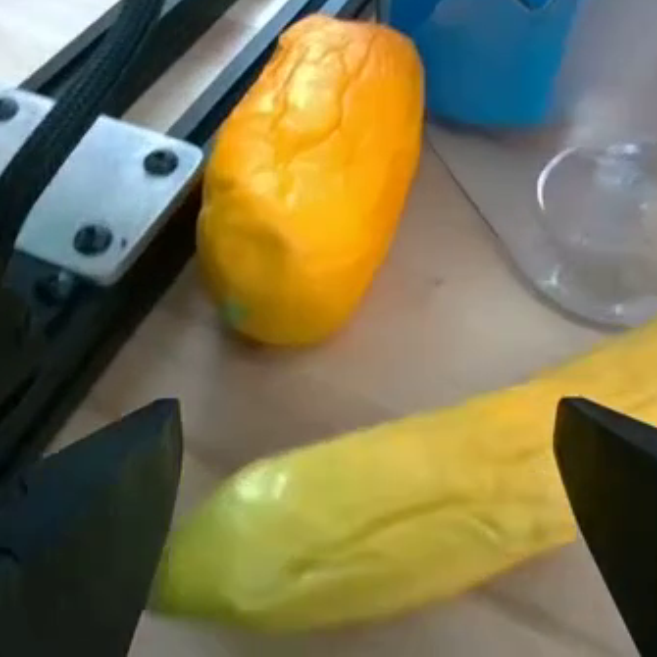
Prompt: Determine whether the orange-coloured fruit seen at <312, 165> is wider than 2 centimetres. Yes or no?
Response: Yes.

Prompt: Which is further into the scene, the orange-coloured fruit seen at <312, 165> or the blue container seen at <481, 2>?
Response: The blue container sits farther back.

